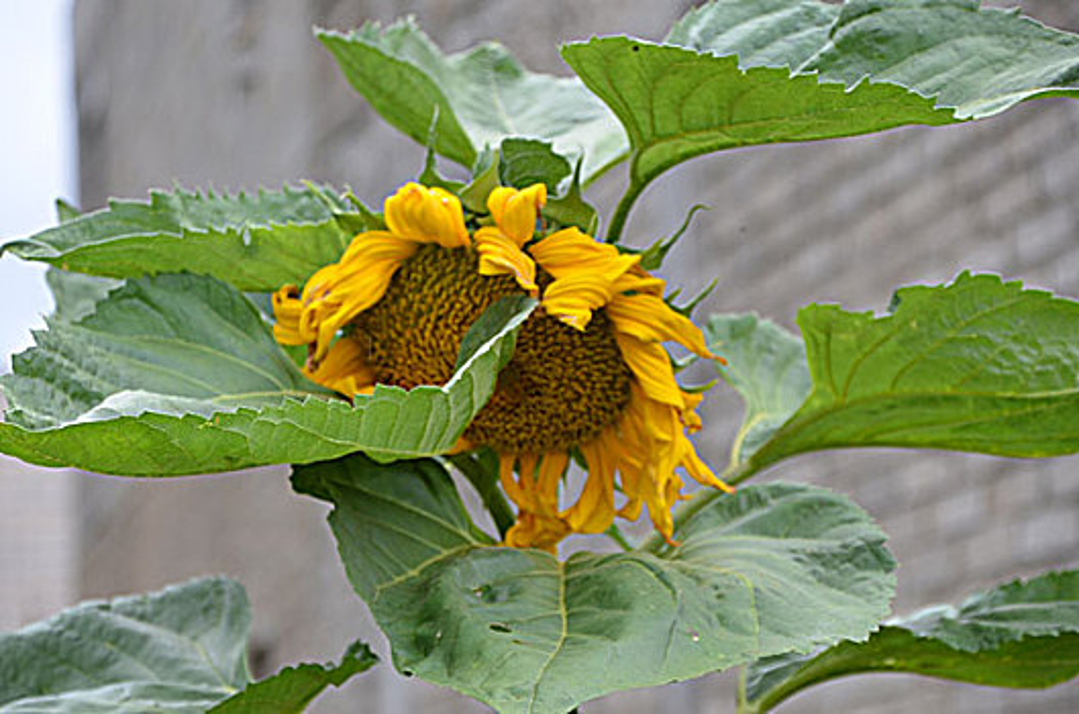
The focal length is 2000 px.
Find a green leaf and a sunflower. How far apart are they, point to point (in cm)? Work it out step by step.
Green leaf: at (727, 103), depth ≈ 90.9 cm
Sunflower: at (551, 364), depth ≈ 93.6 cm
Difference in the image plane ≈ 14.3 cm
Depth difference = 93.6 - 90.9 = 2.7 cm
Total distance = sqrt(difference in the image plane^2 + depth difference^2) = sqrt(14.3^2 + 2.7^2) = 14.6 cm
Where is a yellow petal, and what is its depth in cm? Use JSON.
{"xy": [349, 286], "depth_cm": 93.9}
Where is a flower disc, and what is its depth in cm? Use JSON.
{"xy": [533, 378], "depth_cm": 93.7}
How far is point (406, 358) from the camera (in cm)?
94.8
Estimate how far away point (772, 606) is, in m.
0.883
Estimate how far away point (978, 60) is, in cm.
91.6
